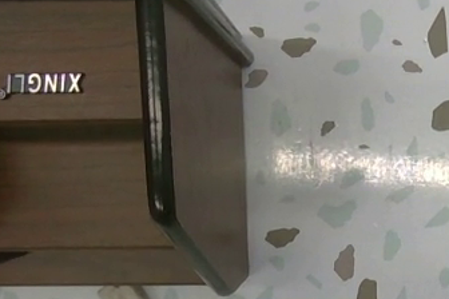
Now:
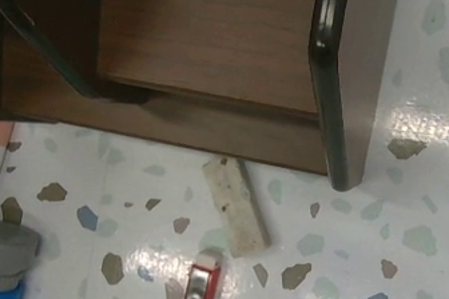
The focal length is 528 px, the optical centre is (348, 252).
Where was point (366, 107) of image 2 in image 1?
[234, 214]
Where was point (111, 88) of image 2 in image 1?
out of view
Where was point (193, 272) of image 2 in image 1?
out of view
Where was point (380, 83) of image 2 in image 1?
[244, 187]
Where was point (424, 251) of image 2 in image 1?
out of view
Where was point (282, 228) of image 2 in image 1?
out of view
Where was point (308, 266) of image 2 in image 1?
out of view
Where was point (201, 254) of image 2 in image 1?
out of view
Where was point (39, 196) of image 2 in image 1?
out of view
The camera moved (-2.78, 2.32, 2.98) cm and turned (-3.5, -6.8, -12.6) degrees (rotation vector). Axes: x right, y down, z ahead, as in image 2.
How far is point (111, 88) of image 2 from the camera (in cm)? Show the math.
In image 1: out of view, so can't triangulate
Depth ~ 21.5 cm
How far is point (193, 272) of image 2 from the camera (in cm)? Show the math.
In image 1: out of view, so can't triangulate
Depth ~ 30.4 cm
